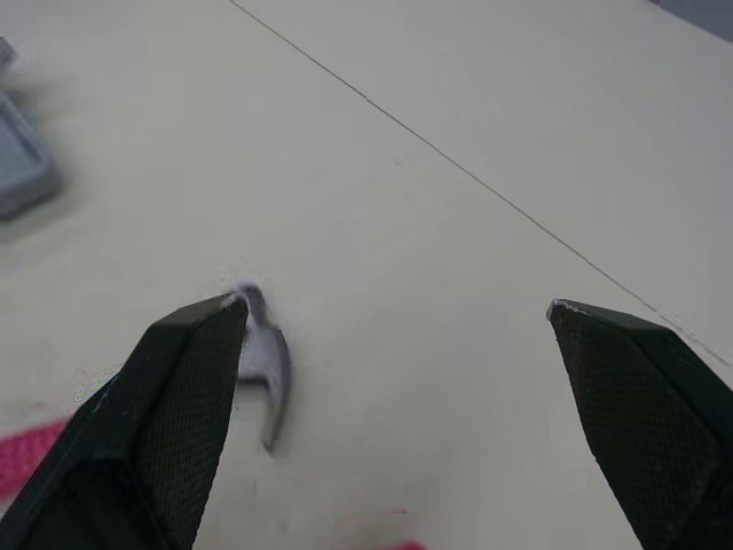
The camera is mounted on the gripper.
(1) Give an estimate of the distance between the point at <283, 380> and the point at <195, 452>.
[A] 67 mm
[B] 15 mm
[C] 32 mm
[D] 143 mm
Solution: D
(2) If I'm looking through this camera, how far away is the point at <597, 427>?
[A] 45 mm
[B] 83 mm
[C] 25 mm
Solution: B
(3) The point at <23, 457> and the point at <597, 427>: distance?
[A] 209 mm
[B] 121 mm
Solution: A
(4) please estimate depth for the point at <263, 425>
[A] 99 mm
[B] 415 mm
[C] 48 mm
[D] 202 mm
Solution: D
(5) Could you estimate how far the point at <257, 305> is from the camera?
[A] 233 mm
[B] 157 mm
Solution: A
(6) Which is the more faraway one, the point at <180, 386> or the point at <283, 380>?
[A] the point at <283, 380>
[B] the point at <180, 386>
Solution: A
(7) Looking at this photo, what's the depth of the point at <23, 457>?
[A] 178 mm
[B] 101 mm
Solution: A
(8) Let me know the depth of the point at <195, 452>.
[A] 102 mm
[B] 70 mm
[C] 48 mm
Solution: B
